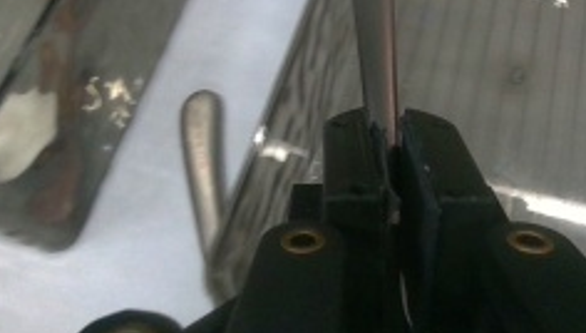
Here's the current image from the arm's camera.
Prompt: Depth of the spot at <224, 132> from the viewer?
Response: Roughly 24.1 cm.

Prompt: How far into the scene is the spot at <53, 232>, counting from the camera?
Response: Roughly 21.7 cm.

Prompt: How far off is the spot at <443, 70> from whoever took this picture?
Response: Roughly 23.5 cm.

